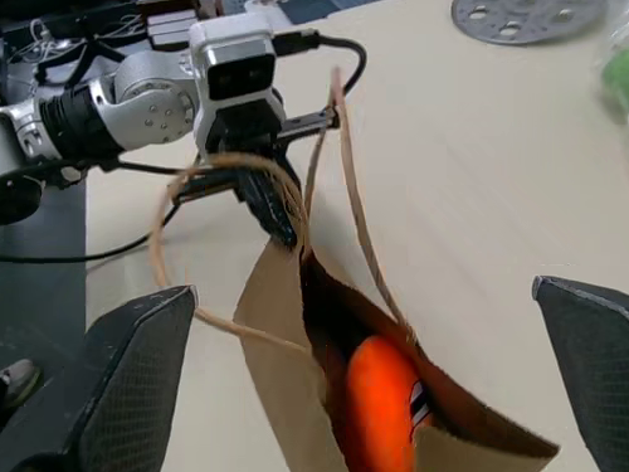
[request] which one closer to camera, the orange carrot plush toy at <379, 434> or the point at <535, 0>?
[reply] orange carrot plush toy at <379, 434>
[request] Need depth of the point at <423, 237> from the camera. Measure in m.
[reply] 0.452
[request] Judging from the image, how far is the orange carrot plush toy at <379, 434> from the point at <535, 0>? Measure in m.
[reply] 0.703
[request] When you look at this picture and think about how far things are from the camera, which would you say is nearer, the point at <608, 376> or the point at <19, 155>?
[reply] point at <608, 376>
